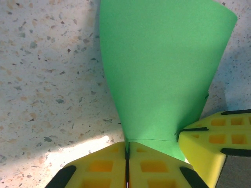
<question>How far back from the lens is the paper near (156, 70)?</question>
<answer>11.0 centimetres.</answer>
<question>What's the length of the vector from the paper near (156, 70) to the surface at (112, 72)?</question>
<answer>3.3 centimetres.</answer>
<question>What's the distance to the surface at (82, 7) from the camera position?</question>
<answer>8.9 centimetres.</answer>
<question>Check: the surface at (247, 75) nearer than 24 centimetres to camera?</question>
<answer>Yes.</answer>
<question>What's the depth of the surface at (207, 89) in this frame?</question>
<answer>12.7 centimetres.</answer>
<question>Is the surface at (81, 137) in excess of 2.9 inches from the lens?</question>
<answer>Yes.</answer>
